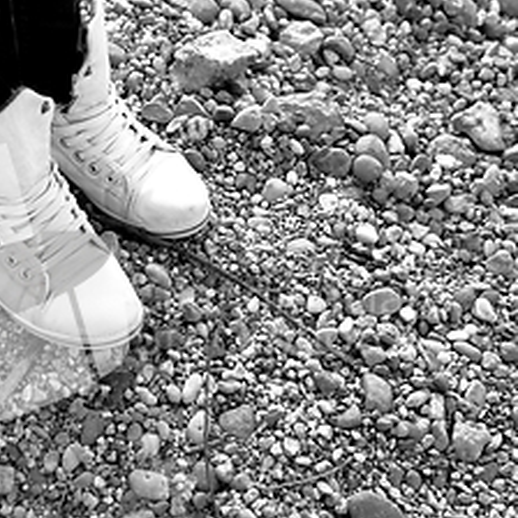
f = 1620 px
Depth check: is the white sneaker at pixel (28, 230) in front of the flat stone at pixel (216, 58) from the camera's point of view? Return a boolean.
true
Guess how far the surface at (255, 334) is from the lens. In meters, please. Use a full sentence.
Looking through the camera, the surface at (255, 334) is about 1.58 m away.
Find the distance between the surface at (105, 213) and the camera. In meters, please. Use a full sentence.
Along the camera's viewing axis, the surface at (105, 213) is 1.60 m out.
